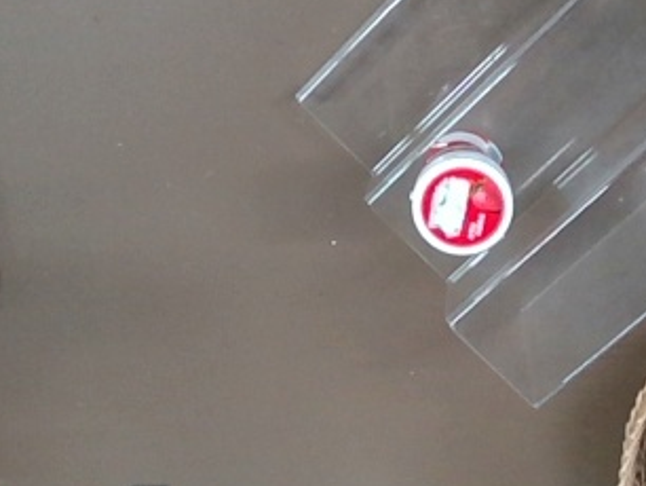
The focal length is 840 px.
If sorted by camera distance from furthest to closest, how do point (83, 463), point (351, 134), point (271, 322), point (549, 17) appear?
1. point (83, 463)
2. point (271, 322)
3. point (351, 134)
4. point (549, 17)

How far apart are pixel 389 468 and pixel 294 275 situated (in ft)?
0.570

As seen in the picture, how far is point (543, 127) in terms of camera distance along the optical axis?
56.6 cm

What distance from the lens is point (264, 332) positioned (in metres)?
0.646

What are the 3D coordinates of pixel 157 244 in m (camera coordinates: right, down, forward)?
(-0.118, 0.000, 0.638)

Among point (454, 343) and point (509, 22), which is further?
point (454, 343)

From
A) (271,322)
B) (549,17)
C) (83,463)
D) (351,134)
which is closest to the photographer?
(549,17)

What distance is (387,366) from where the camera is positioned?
639 mm

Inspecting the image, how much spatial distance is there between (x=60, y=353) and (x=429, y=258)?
29.2cm

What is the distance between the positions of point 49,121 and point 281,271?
189 mm

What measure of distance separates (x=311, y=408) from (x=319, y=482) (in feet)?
0.214

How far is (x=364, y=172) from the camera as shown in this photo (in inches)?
23.41

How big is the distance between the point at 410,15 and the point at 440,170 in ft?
0.602

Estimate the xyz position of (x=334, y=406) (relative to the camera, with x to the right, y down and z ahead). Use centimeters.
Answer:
(1.0, 12.5, 65.7)

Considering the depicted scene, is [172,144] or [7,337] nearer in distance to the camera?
[172,144]

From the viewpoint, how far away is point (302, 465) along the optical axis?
678mm

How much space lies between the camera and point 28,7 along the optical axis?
596 millimetres

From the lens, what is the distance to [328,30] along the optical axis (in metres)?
0.567

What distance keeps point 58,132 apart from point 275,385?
240 millimetres

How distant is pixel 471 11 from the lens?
1.789ft

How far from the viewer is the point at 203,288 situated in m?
0.644

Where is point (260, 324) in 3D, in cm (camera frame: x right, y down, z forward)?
(-4.5, 6.0, 64.5)

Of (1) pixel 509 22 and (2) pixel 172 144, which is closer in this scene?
(1) pixel 509 22
